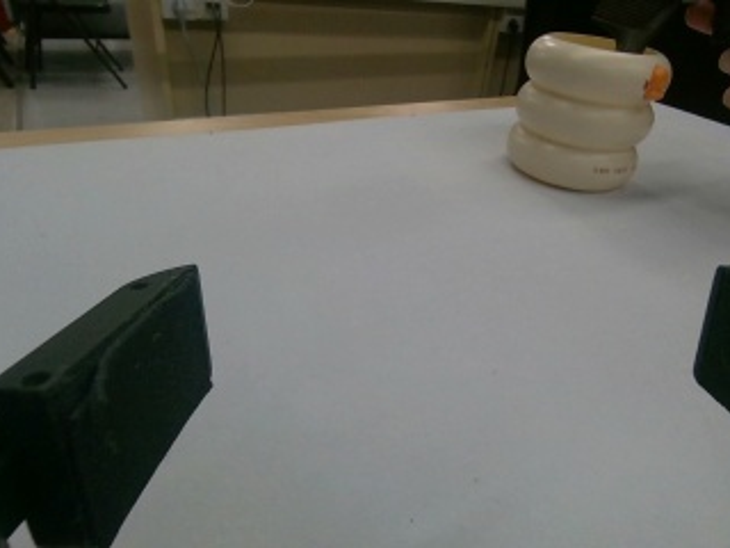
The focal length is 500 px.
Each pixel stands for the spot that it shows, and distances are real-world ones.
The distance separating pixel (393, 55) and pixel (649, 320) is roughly 164.0 centimeters.
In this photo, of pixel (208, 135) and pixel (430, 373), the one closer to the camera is pixel (430, 373).
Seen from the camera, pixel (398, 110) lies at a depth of 57.1 centimeters.
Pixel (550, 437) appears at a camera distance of 17.8 centimeters.
